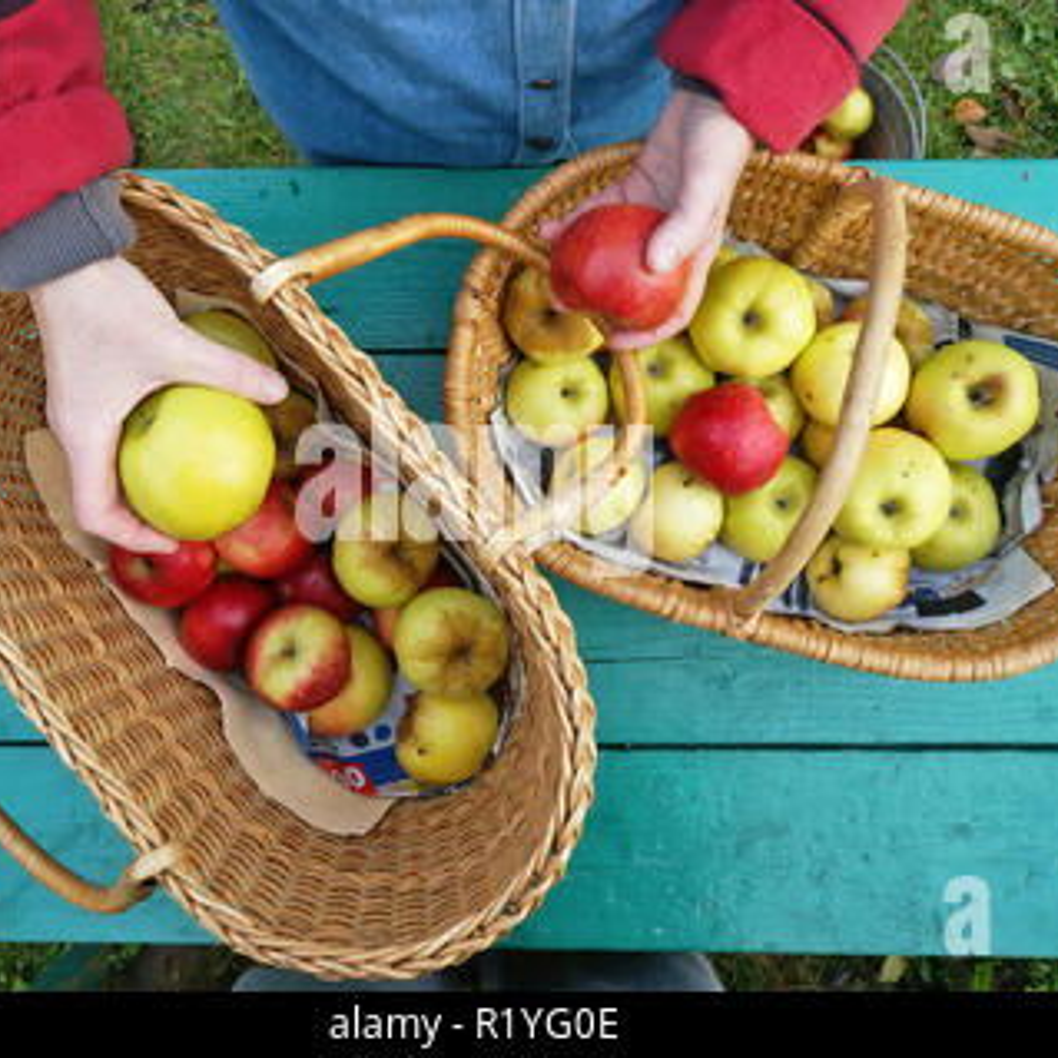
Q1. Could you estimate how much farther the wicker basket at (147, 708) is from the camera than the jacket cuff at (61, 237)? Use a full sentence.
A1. From the camera, the wicker basket at (147, 708) is more distant than the jacket cuff at (61, 237) by 5.7 inches.

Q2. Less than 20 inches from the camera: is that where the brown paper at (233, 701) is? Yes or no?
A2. No.

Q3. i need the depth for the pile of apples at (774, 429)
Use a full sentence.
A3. The pile of apples at (774, 429) is at a depth of 29.3 inches.

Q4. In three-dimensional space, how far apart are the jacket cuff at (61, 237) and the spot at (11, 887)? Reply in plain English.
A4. Straight-line distance, the jacket cuff at (61, 237) to the spot at (11, 887): 17.4 inches.

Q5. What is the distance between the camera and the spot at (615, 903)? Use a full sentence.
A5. The depth of the spot at (615, 903) is 31.6 inches.

